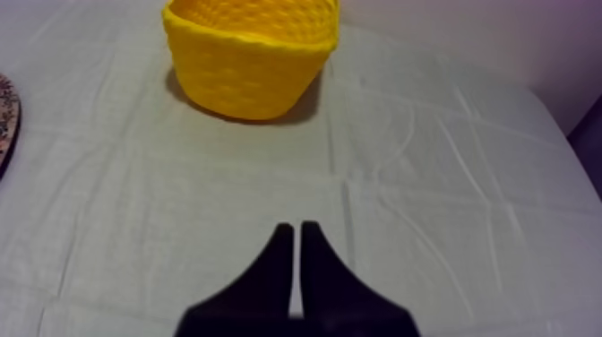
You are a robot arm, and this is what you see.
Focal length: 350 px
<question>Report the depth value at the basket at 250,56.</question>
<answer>29.0 cm.</answer>
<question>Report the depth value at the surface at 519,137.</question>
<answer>52.6 cm.</answer>
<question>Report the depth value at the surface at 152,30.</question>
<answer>43.9 cm.</answer>
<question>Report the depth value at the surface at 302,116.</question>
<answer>39.9 cm.</answer>
